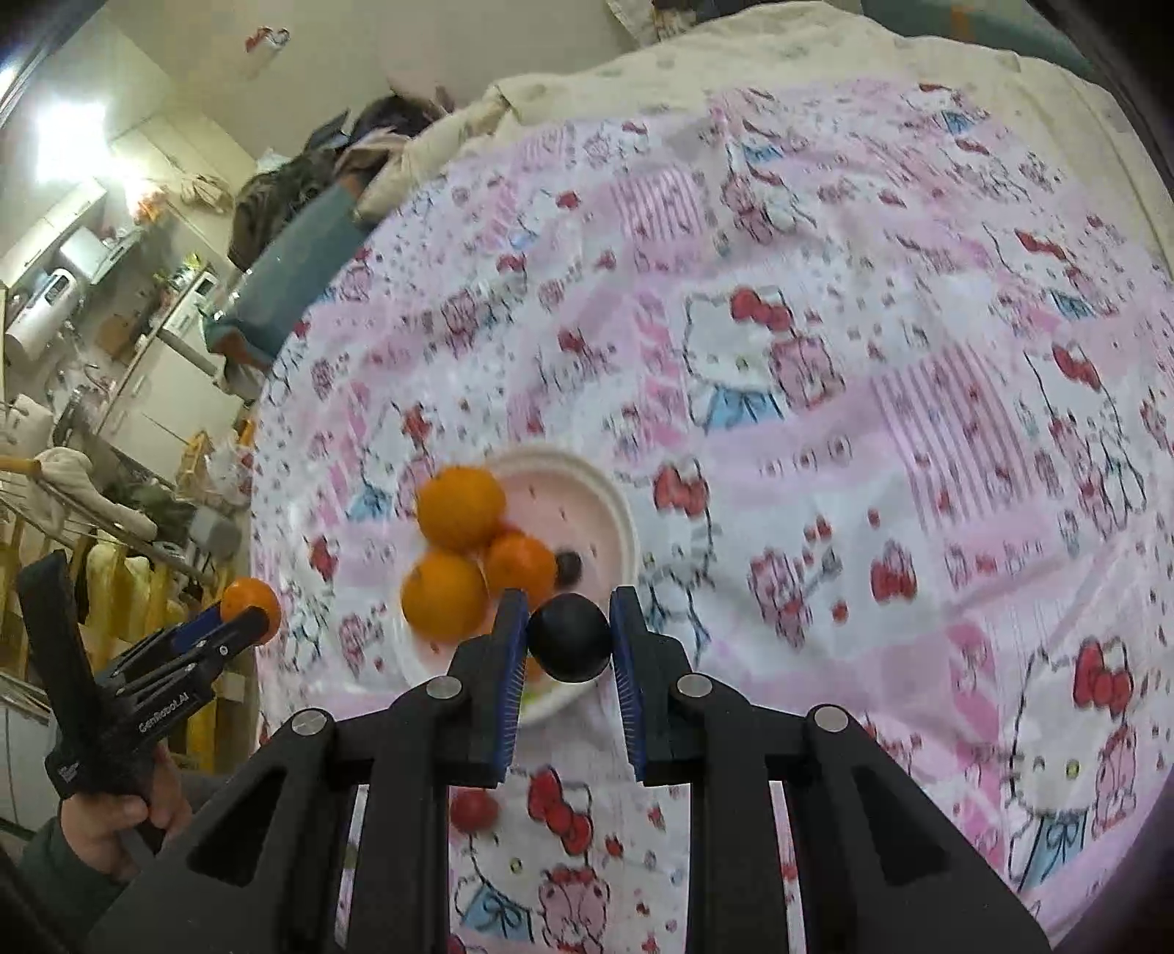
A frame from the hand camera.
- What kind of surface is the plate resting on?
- A pink and white cartoon cat-print cover
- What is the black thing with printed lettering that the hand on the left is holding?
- It is a hand-held gripper.
- Jaw opening for the small dark round fruit near 569,637?
- 0.9 in.
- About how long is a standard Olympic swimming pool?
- 50 metres
- whats closer to the camera the cloth near 844,412 or the small dark round fruit near 569,637
- The small dark round fruit.
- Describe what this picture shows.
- A gripper holds a dark round object over a plate of orange fruit, while another gripper on the left holds a small orange fruit.
